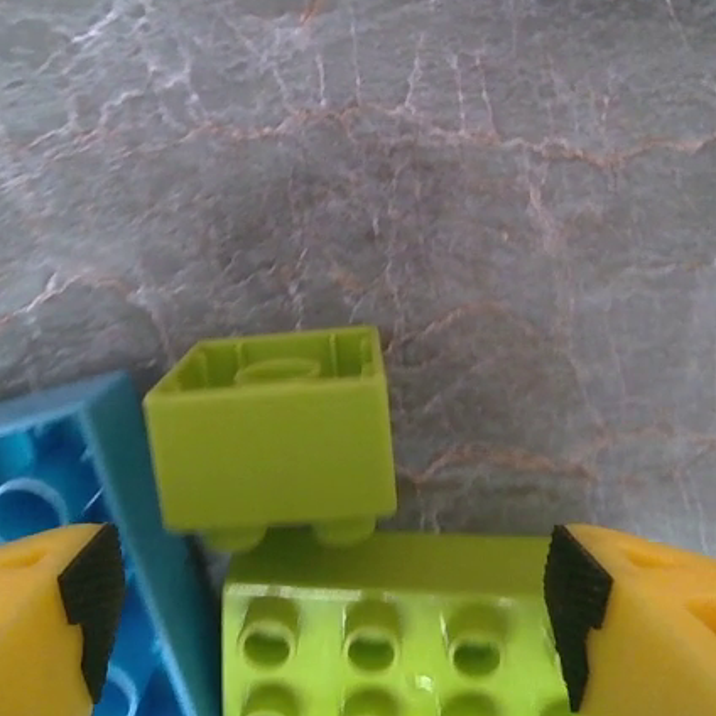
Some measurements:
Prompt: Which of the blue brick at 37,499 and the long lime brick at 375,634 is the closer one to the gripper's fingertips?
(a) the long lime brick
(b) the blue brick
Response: (a) the long lime brick

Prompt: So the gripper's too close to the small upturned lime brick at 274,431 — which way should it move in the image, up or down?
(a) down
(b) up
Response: (a) down

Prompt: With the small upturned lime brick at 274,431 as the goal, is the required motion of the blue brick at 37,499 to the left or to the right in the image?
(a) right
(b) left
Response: (a) right

